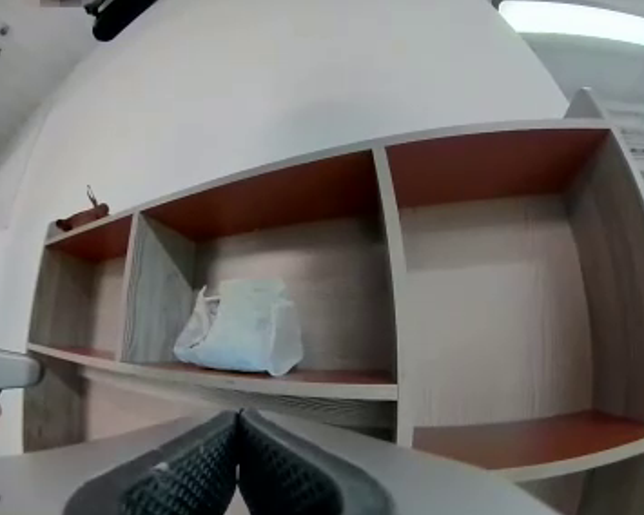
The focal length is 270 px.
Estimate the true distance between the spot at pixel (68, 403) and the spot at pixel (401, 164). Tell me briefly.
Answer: The distance is about 73.8cm.
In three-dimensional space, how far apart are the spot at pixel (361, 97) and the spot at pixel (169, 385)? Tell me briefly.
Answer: I get 59.1cm.
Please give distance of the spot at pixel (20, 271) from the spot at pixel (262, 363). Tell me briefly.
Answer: About 100.6cm.
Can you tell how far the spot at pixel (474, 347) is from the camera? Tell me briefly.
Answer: The depth is 31.2cm.
